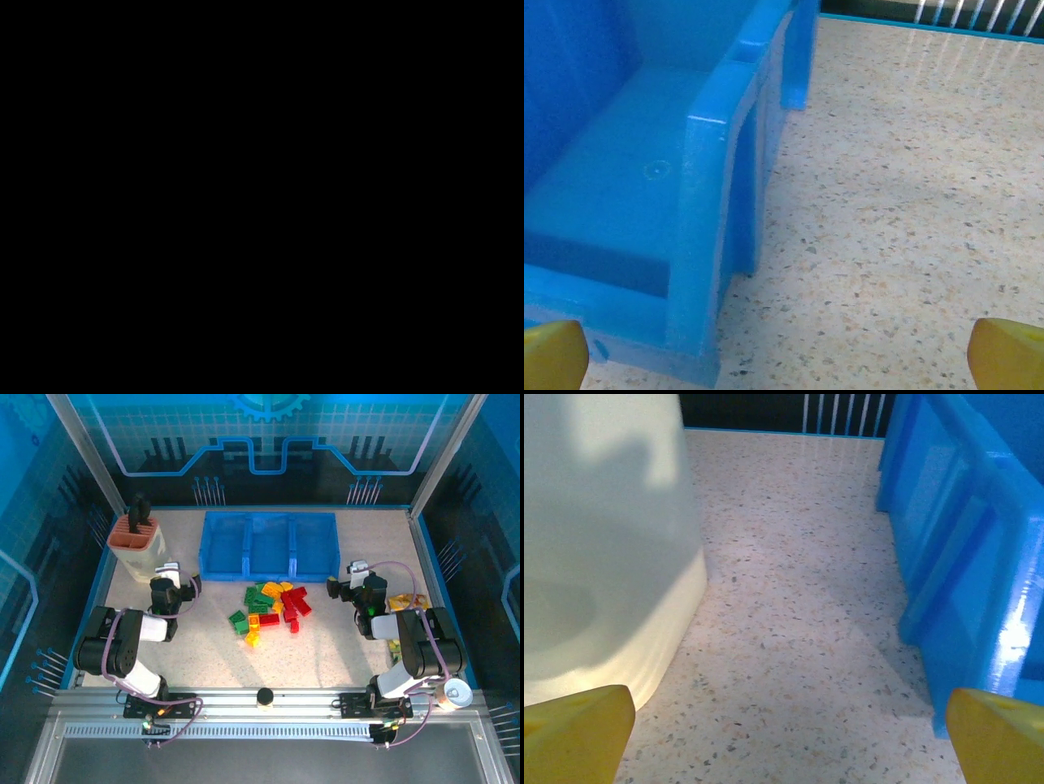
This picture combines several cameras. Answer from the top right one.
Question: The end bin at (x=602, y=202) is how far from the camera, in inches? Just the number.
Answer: 8.2

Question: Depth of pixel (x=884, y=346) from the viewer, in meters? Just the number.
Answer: 0.168

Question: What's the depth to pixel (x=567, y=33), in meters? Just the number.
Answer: 0.232

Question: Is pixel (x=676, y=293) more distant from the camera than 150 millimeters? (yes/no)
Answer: no

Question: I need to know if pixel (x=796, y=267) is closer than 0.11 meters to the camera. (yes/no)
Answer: no

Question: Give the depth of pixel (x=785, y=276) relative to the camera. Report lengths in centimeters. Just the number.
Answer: 18.9

